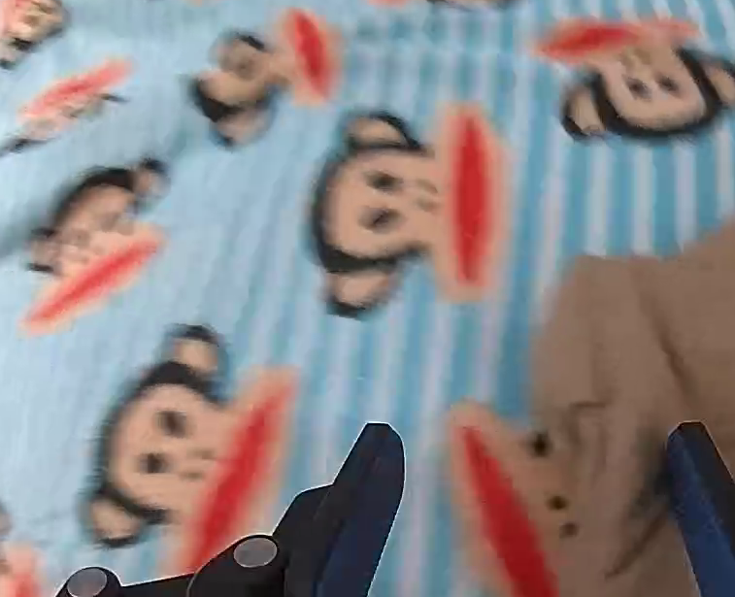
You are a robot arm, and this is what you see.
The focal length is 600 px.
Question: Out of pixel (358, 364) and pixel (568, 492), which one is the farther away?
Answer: Pixel (358, 364).

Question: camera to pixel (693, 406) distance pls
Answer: It's roughly 12.8 centimeters from the lens.

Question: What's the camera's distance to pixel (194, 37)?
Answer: 28.6 centimeters.

